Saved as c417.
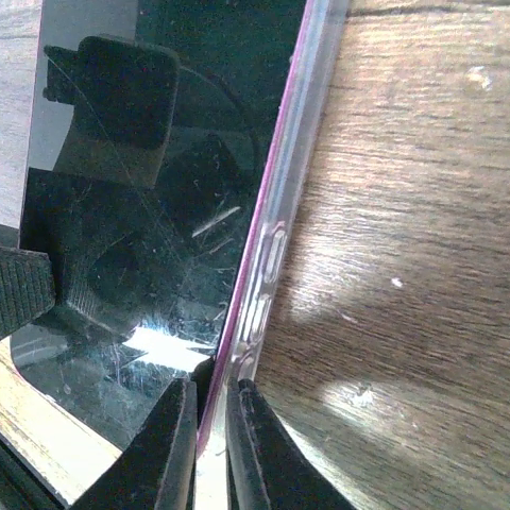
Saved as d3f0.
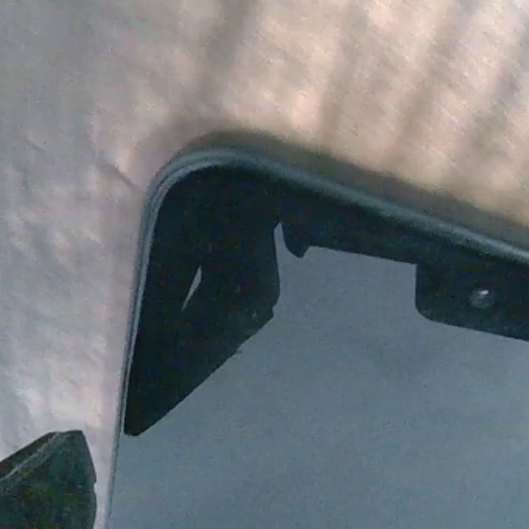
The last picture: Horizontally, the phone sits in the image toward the right.
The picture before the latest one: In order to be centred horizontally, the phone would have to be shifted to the right.
